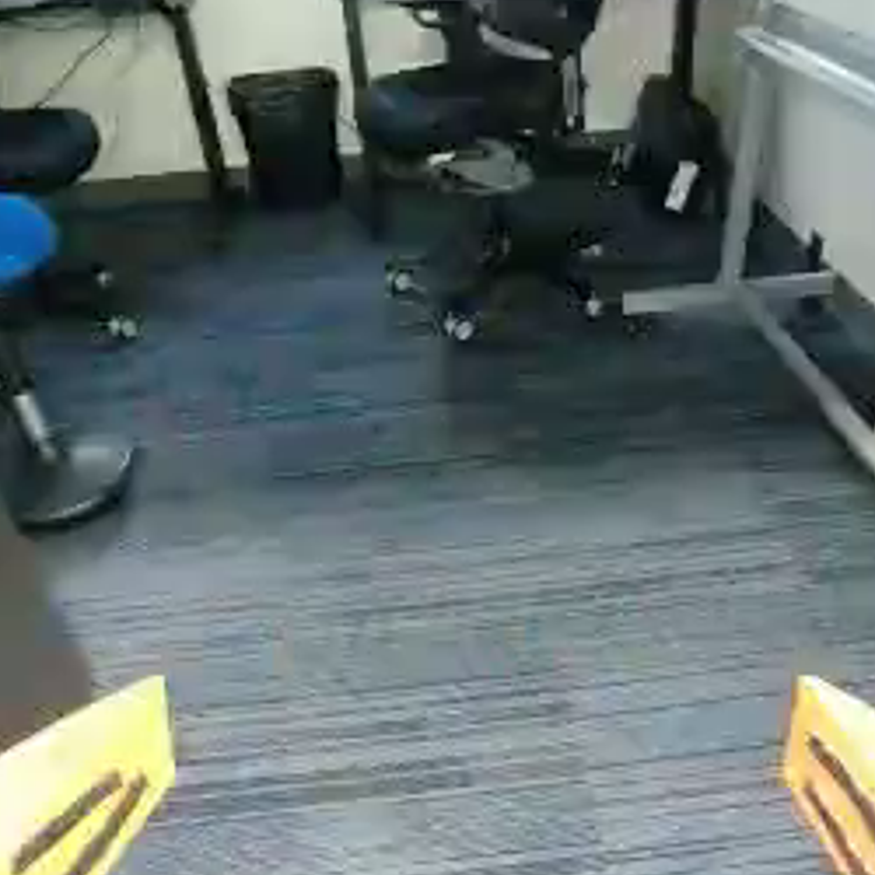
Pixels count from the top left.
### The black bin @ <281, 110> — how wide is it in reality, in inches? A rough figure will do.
Approximately 12 in.

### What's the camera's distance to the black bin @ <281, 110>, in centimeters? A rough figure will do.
Approximately 277 cm.

